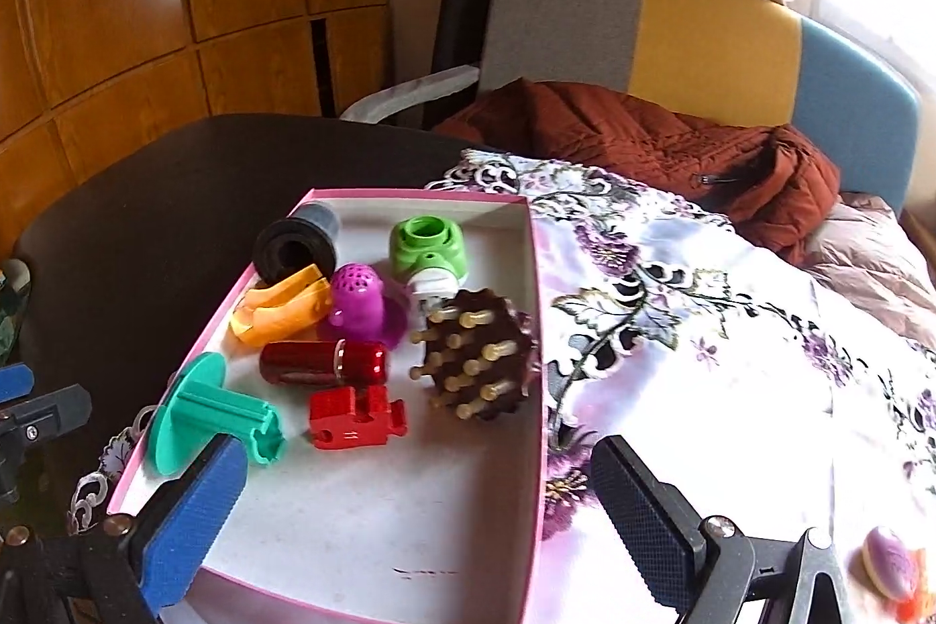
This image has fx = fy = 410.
| the pink-rimmed box at column 419, row 532 observed depth (centimeters) | 16.6 |
| longest extent of the red block at column 347, row 417 (centimeters) | 4.6 |
| farther item, the purple toy at column 362, row 314 vs the red block at column 347, row 417 | purple toy |
